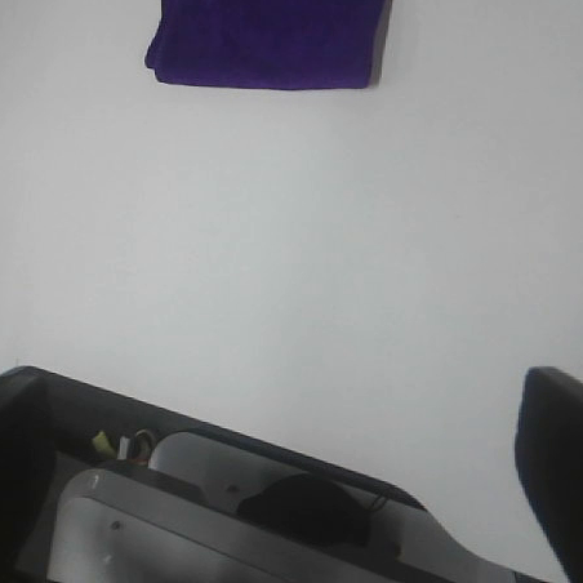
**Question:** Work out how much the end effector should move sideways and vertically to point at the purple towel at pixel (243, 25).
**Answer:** left by 19 millimeters; up by 59 millimeters

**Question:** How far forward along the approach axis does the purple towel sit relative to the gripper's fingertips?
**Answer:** about 378 millimeters

